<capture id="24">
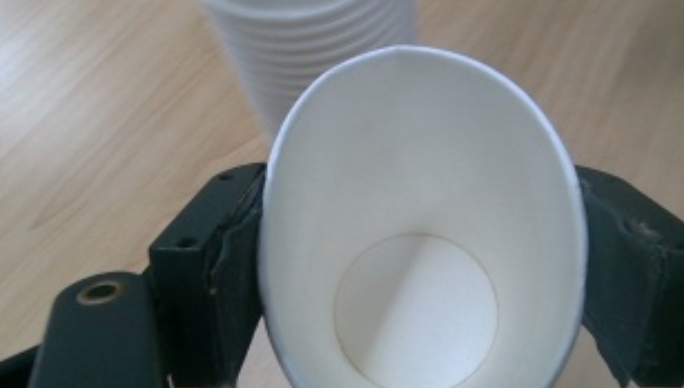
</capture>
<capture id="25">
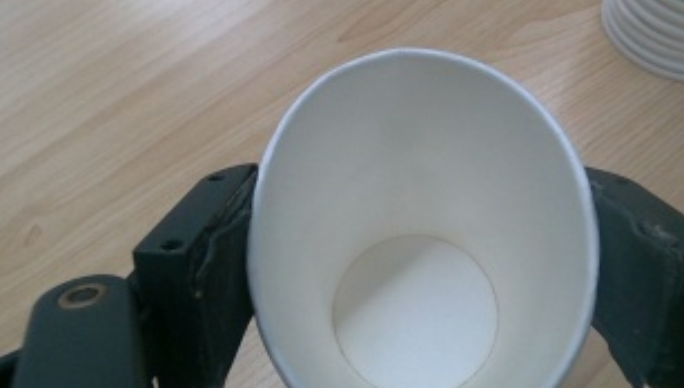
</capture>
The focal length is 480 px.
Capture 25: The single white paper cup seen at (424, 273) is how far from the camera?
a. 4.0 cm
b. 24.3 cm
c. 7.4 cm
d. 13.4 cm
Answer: d. 13.4 cm
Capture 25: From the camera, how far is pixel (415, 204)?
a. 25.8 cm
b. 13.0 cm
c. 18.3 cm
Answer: b. 13.0 cm
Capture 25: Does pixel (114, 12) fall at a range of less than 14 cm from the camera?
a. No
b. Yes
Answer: a. No
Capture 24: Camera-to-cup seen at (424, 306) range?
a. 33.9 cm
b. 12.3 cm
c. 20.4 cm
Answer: b. 12.3 cm
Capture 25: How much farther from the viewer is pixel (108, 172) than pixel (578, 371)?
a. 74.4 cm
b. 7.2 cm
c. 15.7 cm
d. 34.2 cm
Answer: b. 7.2 cm
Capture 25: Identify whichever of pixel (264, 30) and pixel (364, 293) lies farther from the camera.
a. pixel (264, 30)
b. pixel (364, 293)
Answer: a. pixel (264, 30)
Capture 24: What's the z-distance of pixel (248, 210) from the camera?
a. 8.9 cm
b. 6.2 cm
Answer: a. 8.9 cm
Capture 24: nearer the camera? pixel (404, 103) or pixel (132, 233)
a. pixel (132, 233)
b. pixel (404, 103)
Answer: b. pixel (404, 103)
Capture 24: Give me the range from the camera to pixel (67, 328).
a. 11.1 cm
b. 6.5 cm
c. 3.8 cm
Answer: b. 6.5 cm
